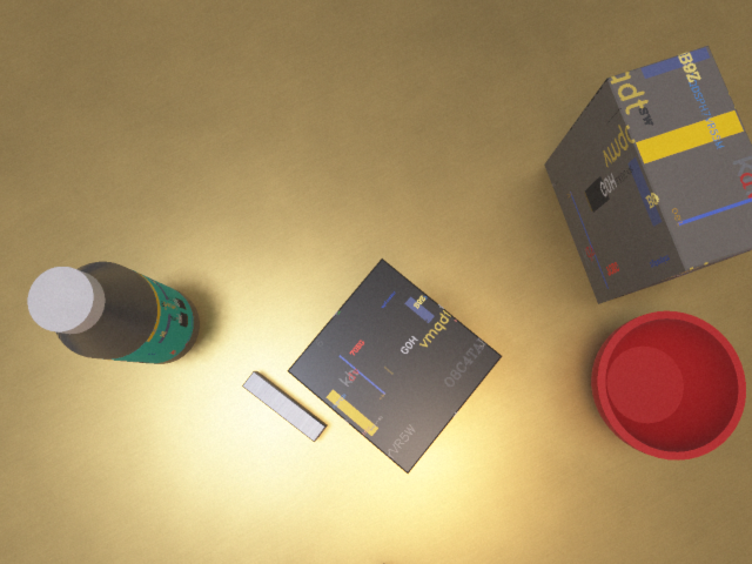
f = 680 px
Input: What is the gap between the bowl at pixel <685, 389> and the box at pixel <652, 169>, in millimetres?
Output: 15
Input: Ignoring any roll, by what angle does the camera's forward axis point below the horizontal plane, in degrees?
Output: 81
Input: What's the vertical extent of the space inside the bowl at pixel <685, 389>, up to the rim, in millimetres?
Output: 40
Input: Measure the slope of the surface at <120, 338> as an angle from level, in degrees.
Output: 67
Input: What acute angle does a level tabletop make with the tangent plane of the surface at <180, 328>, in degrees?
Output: 90
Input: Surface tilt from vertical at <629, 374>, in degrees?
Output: 90
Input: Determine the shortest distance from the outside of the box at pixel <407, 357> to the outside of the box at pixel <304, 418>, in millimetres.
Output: 20
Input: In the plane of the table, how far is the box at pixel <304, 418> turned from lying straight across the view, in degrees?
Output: 37
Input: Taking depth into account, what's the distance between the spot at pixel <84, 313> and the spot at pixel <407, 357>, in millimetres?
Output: 148
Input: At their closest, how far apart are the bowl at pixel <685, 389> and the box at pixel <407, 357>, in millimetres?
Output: 73
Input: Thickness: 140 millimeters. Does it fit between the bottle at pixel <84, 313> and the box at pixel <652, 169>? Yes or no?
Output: Yes.
